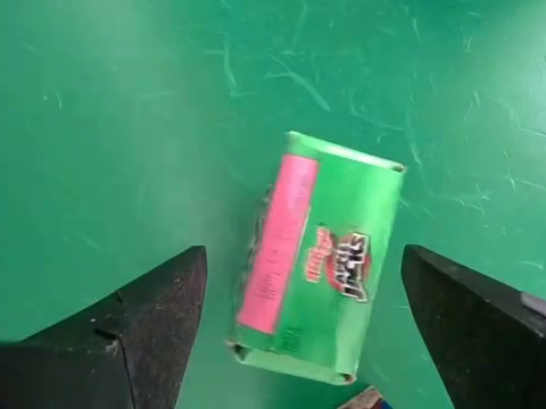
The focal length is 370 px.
Subtracting the depth of point column 425, row 261 from that of point column 477, row 50 gives 16.9 cm.
Going straight from point column 519, row 375 to point column 425, row 261 covers 3.2 cm.
The distance between the camera and point column 281, row 259 comes out to 11.1 cm.
